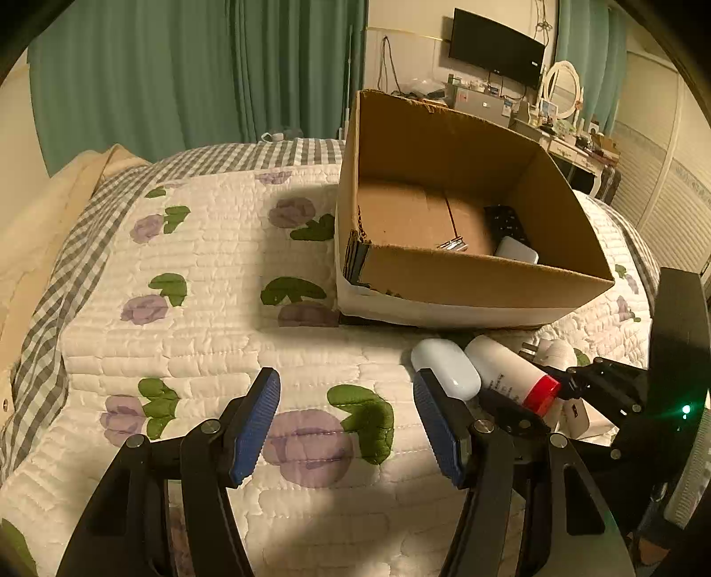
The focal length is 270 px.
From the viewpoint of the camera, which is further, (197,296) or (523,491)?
(197,296)

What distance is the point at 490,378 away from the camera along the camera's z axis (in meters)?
0.16

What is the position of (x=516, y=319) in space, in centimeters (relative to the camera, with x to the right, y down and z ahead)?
(12.9, 1.5, 17.9)

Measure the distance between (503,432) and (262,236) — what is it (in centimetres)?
23.6

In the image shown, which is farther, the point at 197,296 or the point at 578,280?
the point at 197,296

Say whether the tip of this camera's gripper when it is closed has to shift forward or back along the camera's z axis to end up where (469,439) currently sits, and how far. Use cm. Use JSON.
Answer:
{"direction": "back", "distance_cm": 6.2}

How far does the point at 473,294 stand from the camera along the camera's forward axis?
0.15m

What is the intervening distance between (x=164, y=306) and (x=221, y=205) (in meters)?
0.13

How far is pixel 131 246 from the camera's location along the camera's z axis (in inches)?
8.33

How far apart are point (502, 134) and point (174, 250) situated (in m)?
0.35

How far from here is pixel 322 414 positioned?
5.33 inches

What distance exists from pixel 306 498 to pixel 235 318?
0.13m

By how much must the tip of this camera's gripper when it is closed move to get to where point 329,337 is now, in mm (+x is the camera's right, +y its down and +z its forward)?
(-10, -11, 43)

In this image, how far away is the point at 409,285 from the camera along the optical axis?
0.14 metres

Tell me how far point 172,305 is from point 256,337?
83 mm

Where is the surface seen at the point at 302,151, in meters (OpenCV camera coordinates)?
(-0.063, -0.215, 0.349)

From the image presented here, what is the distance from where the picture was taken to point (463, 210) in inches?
11.10

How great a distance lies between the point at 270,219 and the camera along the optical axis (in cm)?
25.3

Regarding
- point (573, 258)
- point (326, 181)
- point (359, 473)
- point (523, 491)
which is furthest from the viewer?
point (326, 181)

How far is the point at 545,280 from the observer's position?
131 mm

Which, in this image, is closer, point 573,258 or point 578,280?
point 578,280

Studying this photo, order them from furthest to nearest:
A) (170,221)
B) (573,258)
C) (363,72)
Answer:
(363,72), (170,221), (573,258)

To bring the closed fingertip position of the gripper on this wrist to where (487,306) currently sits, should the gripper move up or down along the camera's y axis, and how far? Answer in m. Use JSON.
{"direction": "up", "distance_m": 0.031}

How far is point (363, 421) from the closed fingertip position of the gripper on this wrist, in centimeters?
3.1

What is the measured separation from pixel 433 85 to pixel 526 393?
1768mm

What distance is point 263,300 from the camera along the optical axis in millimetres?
200

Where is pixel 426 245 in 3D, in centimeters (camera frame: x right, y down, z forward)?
(7.6, -5.2, 25.0)
